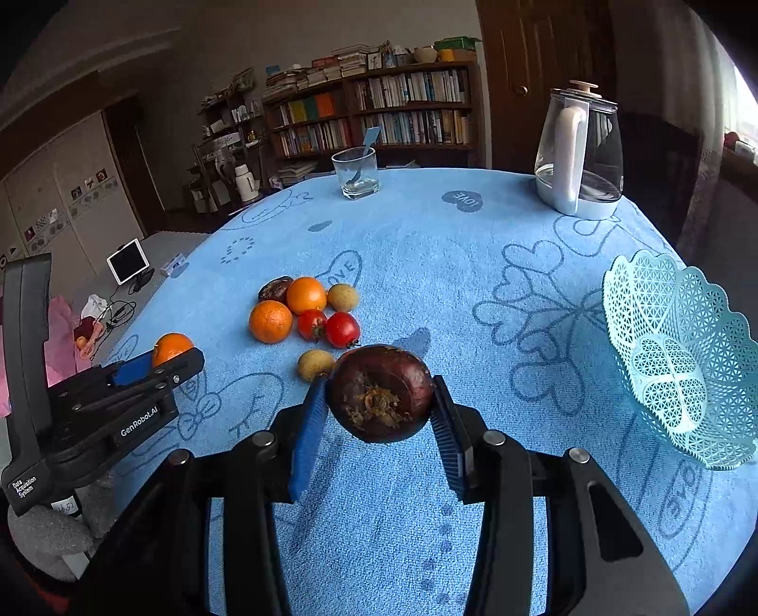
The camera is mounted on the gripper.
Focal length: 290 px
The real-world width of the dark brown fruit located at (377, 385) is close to 42 mm.
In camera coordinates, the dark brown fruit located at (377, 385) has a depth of 106 mm.
